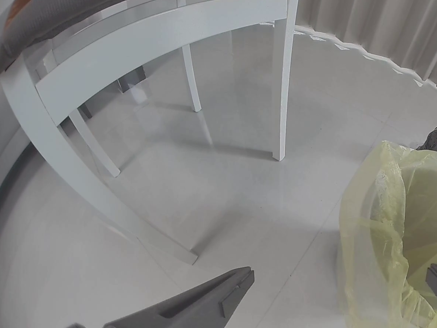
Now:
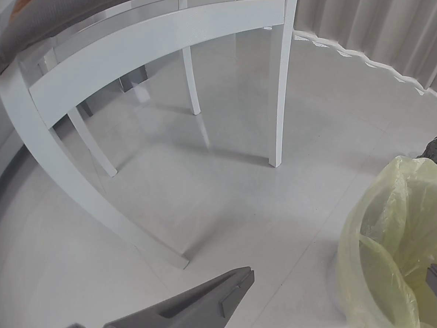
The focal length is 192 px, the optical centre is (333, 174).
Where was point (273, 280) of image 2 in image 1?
[281, 271]
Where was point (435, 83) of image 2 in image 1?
[433, 74]
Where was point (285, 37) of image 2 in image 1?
[288, 31]
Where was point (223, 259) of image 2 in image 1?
[231, 253]
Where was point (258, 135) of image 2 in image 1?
[261, 130]
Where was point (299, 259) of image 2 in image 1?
[306, 250]
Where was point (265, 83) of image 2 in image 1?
[264, 79]
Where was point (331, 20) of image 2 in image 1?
[328, 14]
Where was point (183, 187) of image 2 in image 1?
[188, 184]
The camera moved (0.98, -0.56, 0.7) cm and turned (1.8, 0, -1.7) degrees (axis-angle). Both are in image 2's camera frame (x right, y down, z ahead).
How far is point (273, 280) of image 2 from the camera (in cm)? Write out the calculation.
Match in image 1: (281, 271)
Lens distortion: too large to triangulate
Depth ≈ 35.3 cm
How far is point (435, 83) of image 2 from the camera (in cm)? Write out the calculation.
Match in image 1: (433, 74)
Lens distortion: too large to triangulate
Depth ≈ 116.1 cm
